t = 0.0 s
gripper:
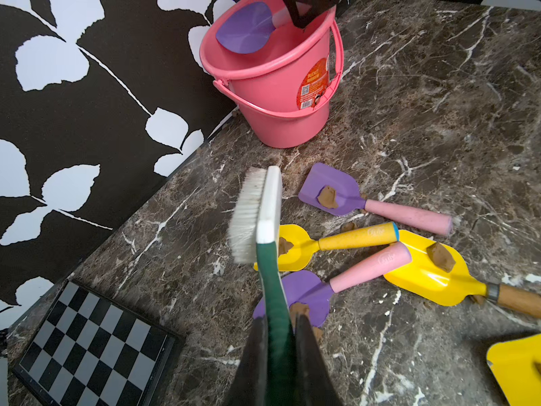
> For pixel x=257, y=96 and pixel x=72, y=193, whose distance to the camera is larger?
Pixel x=72, y=193.
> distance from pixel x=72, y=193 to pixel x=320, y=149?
0.475 m.
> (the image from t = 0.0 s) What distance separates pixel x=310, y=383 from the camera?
0.063 m.
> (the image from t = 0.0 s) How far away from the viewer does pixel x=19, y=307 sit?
0.490 m.
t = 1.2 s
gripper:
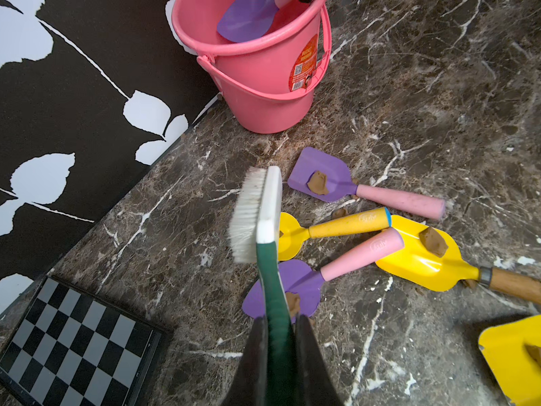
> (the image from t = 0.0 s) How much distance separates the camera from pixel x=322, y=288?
0.304 m.
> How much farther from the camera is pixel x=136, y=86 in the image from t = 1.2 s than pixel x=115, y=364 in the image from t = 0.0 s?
0.094 m.
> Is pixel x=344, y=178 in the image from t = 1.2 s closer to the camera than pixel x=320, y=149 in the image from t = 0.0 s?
Yep.
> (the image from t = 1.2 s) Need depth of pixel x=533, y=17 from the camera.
0.354 m.
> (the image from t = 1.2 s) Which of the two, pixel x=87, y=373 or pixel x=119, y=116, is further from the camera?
Pixel x=119, y=116.
